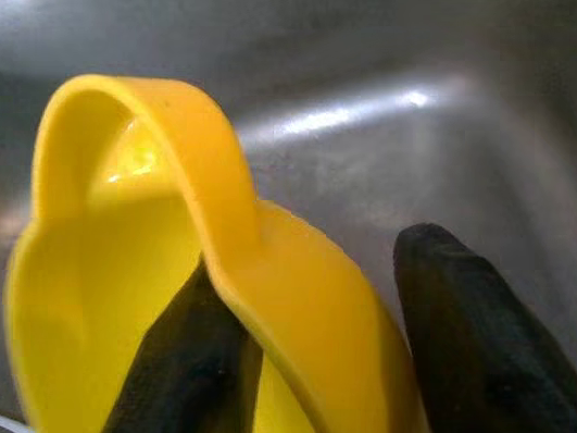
- camera to the surface at 374,115 distance pls
A: 563mm
B: 72mm
C: 284mm
D: 143mm
- C: 284mm
- How much is the distance from the surface at 374,115 to the surface at 372,151?
- 23mm
- What's the distance between the surface at 247,345 and the surface at 340,40?
A: 1826mm
B: 222mm
C: 448mm
D: 905mm
- B: 222mm
